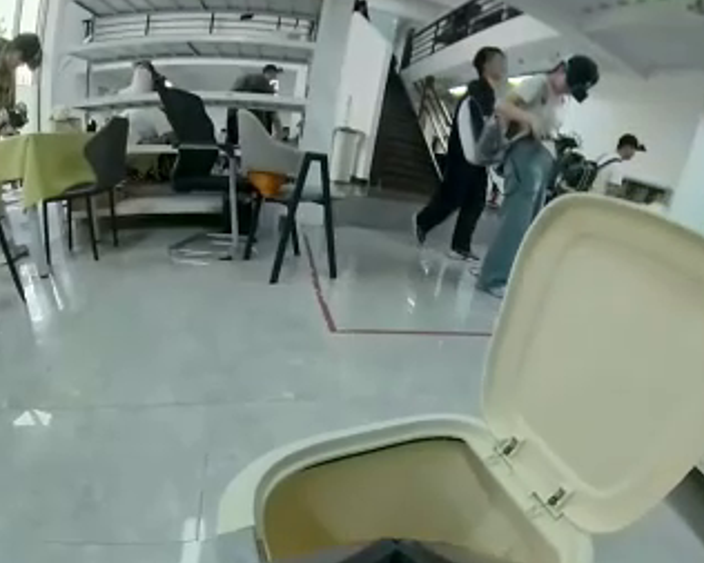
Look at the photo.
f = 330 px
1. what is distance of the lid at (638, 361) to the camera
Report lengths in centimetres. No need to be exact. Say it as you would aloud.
eighteen centimetres
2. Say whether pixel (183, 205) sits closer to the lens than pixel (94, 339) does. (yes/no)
no
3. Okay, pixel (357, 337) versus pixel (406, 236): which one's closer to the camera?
pixel (357, 337)
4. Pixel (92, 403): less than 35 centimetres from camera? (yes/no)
no
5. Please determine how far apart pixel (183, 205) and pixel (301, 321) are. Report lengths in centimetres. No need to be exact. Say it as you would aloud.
one hundred ninety-three centimetres
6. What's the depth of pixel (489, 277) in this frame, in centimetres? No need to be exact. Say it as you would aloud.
two hundred eight centimetres
